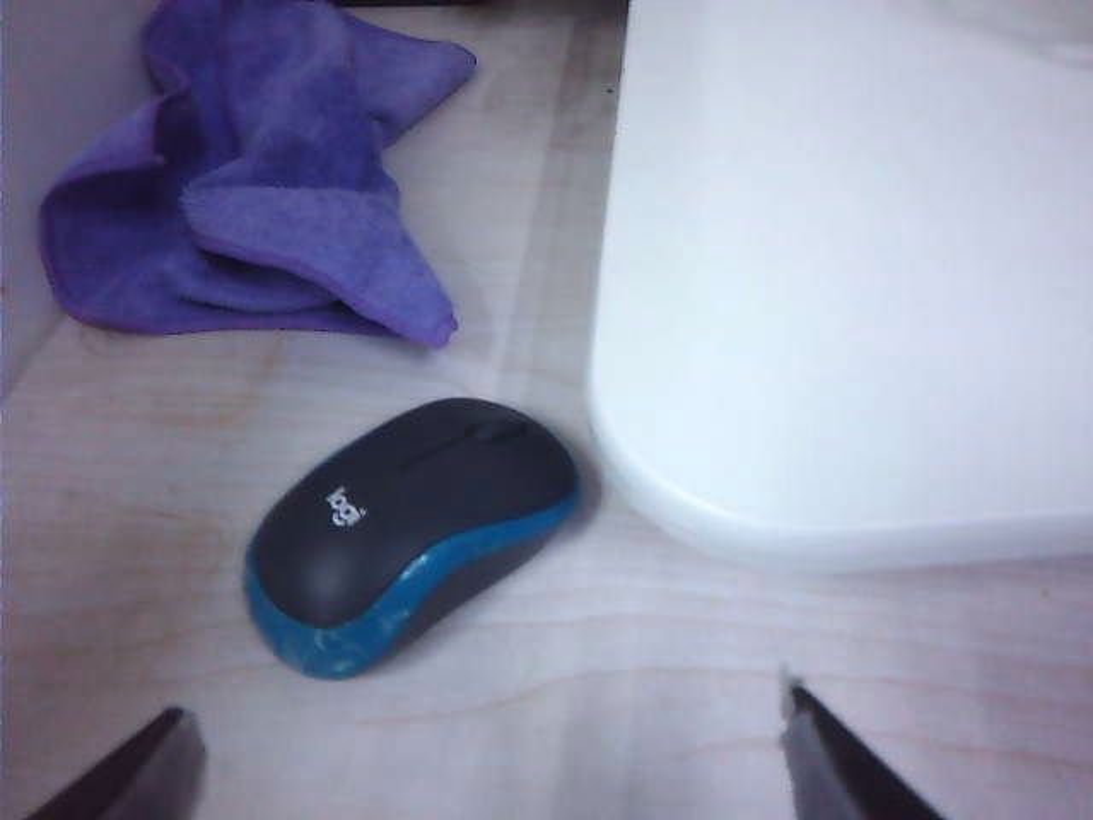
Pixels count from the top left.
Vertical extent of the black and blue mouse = 4 cm
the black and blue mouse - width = 5 cm
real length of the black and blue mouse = 9 cm
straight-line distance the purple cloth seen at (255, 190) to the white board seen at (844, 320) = 21 cm
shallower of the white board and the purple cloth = the white board
